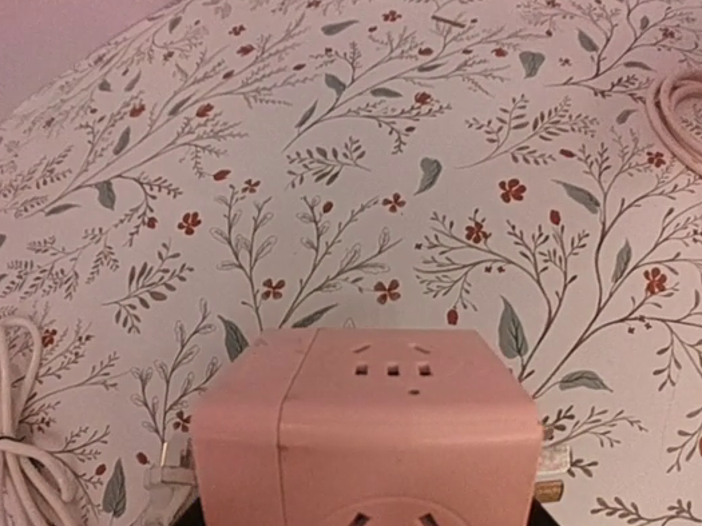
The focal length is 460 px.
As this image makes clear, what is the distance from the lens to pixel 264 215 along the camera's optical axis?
0.27 meters

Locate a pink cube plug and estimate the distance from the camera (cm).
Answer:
[373,469], 6.9 cm

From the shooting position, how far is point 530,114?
271 mm

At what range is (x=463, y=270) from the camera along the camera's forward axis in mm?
231

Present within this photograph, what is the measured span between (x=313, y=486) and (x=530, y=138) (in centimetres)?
25.4

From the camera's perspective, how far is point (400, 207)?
0.26m

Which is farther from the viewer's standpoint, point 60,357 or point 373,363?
point 60,357

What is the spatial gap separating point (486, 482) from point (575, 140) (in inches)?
9.83

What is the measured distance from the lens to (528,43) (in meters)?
0.30

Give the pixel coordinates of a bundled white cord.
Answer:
(7, 430)

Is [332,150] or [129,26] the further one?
[129,26]

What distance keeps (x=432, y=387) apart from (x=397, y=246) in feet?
0.55

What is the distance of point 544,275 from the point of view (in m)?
0.22

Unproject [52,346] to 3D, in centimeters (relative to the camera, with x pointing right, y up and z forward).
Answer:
(-20.0, -5.4, 25.7)

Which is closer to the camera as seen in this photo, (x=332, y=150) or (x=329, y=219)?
(x=329, y=219)

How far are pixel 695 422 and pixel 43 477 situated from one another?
1.200ft

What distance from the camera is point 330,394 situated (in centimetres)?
7.7

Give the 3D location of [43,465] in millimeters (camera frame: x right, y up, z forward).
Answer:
(-191, -123, 219)

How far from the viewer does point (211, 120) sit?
1.051 ft
